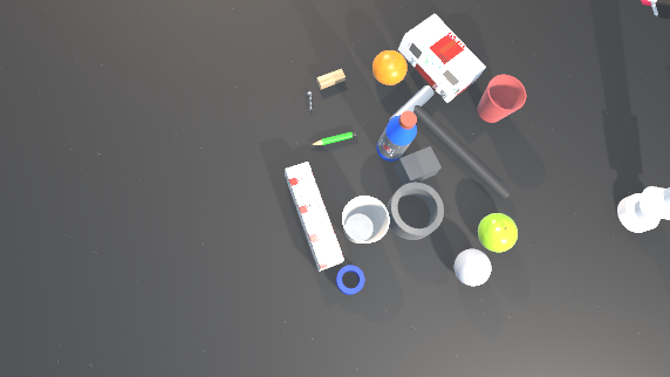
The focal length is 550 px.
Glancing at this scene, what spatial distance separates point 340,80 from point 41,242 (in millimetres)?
618

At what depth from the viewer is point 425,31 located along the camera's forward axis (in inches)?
43.47

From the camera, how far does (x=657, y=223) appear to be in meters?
1.082

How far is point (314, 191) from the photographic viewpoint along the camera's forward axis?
3.321 feet

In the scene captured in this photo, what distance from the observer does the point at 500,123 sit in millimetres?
1140

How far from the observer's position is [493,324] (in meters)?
1.023

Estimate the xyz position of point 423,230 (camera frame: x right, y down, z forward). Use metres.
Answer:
(0.162, 0.075, 1.006)

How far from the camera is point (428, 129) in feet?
3.611

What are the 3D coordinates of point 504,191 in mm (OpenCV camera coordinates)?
(332, 5, 1071)

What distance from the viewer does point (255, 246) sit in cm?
101.0

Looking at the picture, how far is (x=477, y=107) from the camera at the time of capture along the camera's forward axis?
3.752 feet

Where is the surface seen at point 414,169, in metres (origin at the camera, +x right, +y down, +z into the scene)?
(0.151, -0.037, 1.035)

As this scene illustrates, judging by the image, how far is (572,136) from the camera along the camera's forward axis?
115.2 centimetres
